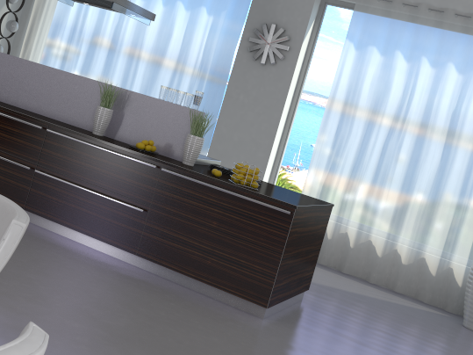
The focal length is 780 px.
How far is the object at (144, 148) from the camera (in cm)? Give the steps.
Opposite edges: (135, 145), (156, 150)
Actual span ≈ 17.8 cm
Span in pixels = √((156 − 135)² + (150 − 145)²) = 22 px
Depth = focal length × actual span ÷ span in pixels = 780 × 17.8 ÷ 22 = 631.1 cm
